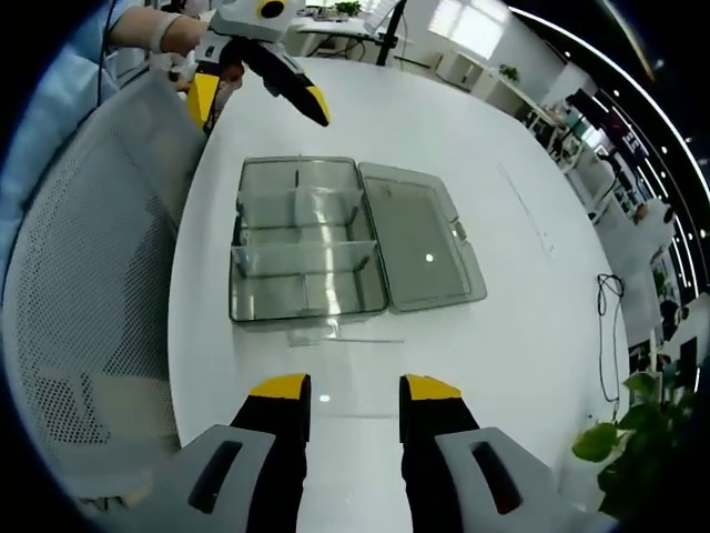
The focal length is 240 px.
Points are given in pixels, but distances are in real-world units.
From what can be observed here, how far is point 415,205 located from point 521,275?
20.4 cm

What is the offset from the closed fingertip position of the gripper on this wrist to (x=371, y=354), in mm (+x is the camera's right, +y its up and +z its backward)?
(10, -12, -73)

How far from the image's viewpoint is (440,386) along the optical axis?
88mm

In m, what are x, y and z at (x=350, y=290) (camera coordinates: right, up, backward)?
(-0.005, -0.017, -0.215)

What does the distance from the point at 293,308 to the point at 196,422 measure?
0.462 feet

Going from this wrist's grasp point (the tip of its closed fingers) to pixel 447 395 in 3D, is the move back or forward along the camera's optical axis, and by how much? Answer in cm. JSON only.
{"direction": "back", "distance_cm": 4.5}

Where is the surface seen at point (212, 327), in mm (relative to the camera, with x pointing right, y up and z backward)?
(-125, -48, -173)

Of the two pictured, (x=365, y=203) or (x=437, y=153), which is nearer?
(x=365, y=203)

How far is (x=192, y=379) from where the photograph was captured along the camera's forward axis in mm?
150

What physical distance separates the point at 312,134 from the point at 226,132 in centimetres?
13.6

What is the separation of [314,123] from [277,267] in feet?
0.86

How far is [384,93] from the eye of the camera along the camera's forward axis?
435 mm

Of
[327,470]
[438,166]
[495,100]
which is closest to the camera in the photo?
[327,470]

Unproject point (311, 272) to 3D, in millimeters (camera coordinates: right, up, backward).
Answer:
(-41, -1, -214)

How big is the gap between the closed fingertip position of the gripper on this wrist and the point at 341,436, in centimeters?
8.6

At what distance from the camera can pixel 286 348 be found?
0.18 metres

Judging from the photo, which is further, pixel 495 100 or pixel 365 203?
pixel 495 100

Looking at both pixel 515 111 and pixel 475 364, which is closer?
pixel 475 364

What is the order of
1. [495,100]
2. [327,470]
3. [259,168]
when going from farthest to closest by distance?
[495,100]
[259,168]
[327,470]

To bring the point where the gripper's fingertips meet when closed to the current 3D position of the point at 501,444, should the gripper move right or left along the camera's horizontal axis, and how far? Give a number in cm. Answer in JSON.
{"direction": "right", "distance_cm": 4.0}

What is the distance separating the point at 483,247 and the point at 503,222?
9.1 cm

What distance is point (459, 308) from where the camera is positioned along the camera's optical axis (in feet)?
0.79

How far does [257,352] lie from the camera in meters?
0.18

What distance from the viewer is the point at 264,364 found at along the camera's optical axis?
0.17m

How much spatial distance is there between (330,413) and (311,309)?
0.09m

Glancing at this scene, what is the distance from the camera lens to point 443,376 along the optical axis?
8.00 inches

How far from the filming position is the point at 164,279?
210 millimetres
